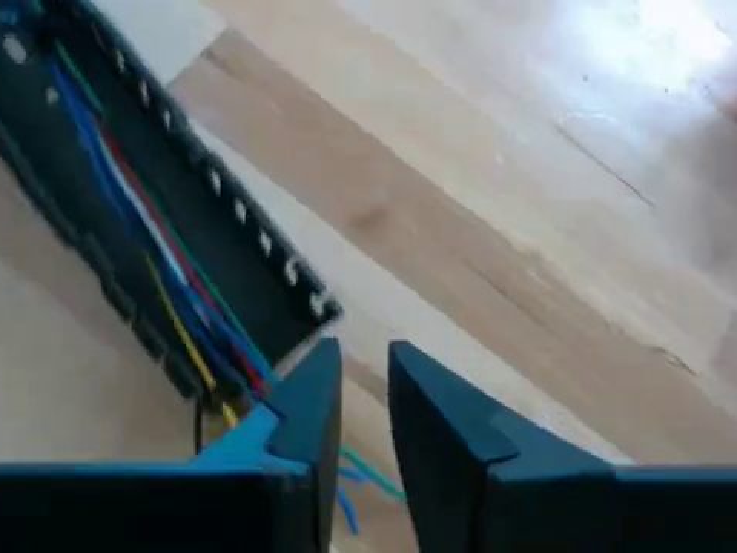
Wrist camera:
> What depth does the camera see pixel 731,361 at? (in centimeters)
23.2
> Which is closer: pixel 679,306, pixel 330,460?
pixel 330,460
> Which is closer to the camera if you compare pixel 128,424 and pixel 410,370?
pixel 410,370
> Is pixel 353,185 nearer the camera than pixel 406,444, or is it the reverse?
pixel 406,444
> Please estimate how far pixel 330,460 lies from pixel 679,306. (in centimeters)
21.7
